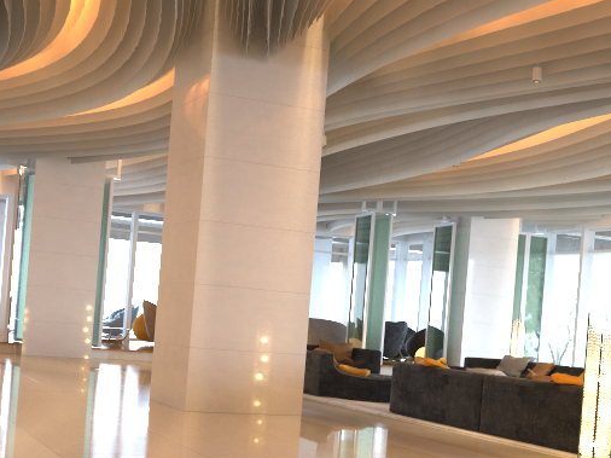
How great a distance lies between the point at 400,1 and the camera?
9454mm

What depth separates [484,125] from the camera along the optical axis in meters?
14.3

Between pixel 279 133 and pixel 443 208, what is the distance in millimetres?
11938

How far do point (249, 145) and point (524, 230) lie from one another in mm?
15766

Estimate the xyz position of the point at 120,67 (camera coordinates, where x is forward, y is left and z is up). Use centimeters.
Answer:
(1232, 209, 181)

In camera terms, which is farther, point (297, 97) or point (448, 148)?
point (448, 148)

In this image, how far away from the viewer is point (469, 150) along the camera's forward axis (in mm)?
15633

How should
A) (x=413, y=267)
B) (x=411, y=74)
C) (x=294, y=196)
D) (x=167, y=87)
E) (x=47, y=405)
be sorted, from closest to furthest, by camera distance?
1. (x=47, y=405)
2. (x=294, y=196)
3. (x=411, y=74)
4. (x=167, y=87)
5. (x=413, y=267)

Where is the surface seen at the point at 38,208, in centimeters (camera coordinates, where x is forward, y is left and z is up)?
(1937, 479, 35)

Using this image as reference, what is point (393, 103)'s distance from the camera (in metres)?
12.6

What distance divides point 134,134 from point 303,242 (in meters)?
6.99

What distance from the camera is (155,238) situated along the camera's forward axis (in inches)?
1108

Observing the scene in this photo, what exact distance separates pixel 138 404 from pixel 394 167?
335 inches

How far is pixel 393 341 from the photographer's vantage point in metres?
26.0

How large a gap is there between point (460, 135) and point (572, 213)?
6692 mm

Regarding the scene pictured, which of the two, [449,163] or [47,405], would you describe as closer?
[47,405]

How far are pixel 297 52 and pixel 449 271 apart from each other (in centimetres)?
1284

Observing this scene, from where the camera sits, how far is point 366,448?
8.28 metres

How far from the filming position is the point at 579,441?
811 cm

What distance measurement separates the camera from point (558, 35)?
33.7ft

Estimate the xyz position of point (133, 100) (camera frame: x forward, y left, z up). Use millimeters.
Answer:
(15701, 2477, 1829)

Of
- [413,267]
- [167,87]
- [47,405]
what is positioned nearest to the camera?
[47,405]

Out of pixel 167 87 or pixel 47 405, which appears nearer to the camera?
pixel 47 405
